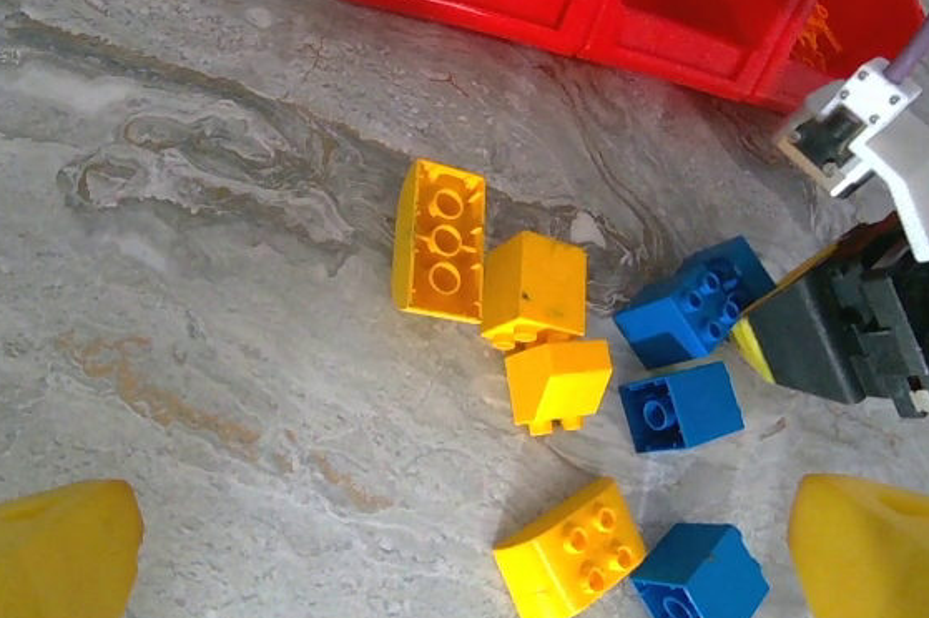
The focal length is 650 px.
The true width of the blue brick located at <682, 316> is 3.7 centimetres.
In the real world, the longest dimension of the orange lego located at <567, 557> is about 5.7 centimetres.
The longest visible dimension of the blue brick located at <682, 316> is 7.5 centimetres.
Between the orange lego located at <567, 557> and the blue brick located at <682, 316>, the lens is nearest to the orange lego.
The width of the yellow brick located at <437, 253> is 3.5 centimetres.
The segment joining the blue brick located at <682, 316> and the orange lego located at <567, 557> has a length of 11.3 centimetres.
